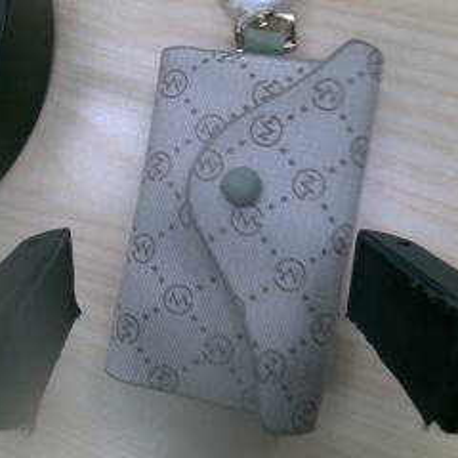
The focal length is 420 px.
Set down on a tray, which would leave less free space on it, the round snap or the key pouch?
A. the key pouch
B. the round snap
A.
In pixel coordinates with the origin at the top-left and y increasing downward, which has the smaller y value: the metal clasp or the round snap?
A. the round snap
B. the metal clasp
B.
